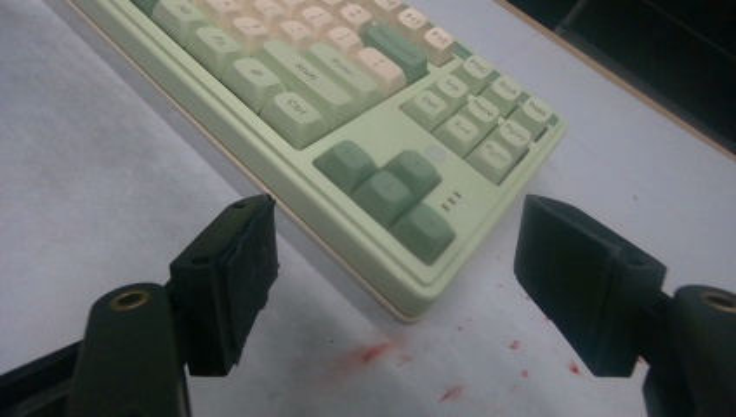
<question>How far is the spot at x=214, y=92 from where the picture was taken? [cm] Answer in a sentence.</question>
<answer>Relative to the camera, the spot at x=214, y=92 sits at a depth of 15 centimetres.</answer>
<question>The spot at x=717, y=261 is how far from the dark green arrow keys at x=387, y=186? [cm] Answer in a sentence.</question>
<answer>The dark green arrow keys at x=387, y=186 and the spot at x=717, y=261 sit about 24 centimetres from each other.</answer>
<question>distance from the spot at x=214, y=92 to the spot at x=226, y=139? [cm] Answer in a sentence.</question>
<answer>The straight-line distance between the spot at x=214, y=92 and the spot at x=226, y=139 is 2 centimetres.</answer>
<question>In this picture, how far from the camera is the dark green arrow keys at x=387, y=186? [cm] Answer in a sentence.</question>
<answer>The depth of the dark green arrow keys at x=387, y=186 is 14 centimetres.</answer>
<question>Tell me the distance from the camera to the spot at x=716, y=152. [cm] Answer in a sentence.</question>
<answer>In camera coordinates, the spot at x=716, y=152 has a depth of 35 centimetres.</answer>
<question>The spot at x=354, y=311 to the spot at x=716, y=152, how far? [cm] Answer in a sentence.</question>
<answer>The distance from the spot at x=354, y=311 to the spot at x=716, y=152 is 40 centimetres.</answer>
